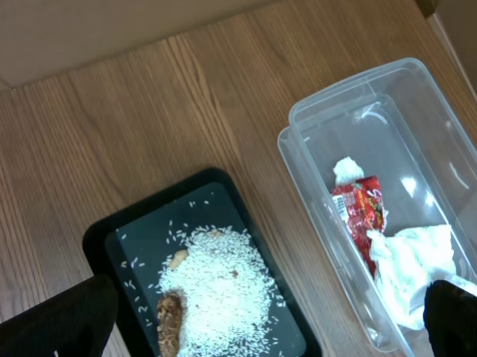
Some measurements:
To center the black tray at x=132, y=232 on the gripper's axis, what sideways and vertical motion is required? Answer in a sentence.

It's 6.9 in left and 6.5 in down in the gripper's frame.

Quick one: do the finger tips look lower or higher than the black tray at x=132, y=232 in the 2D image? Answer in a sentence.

The finger tips are lower in the 2D image.

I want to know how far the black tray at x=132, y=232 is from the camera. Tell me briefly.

Around 15.8 in.

